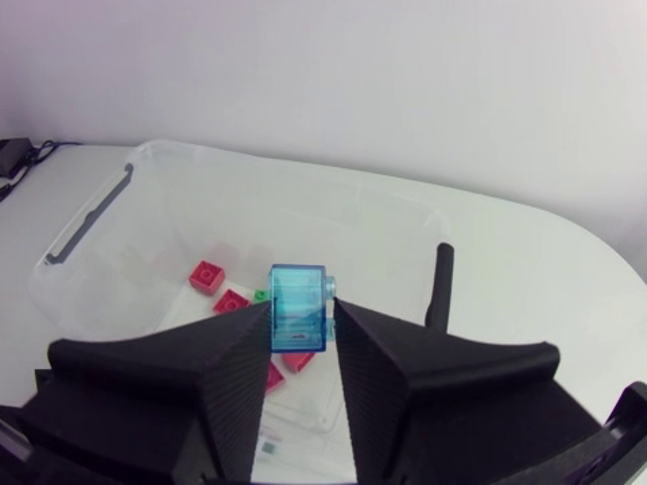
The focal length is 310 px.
The blue brick near [299, 309] sits 4.2 inches from the camera.
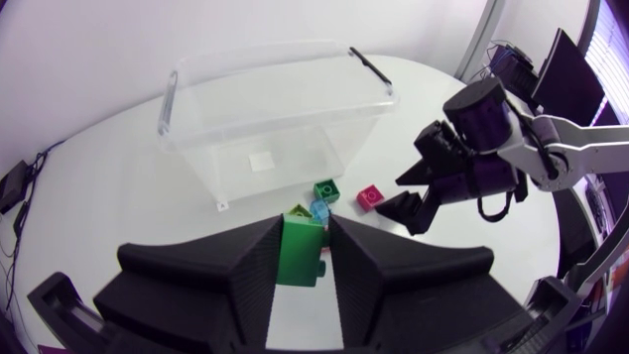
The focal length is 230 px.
The surface at [432, 59] sits 36.0 inches from the camera.
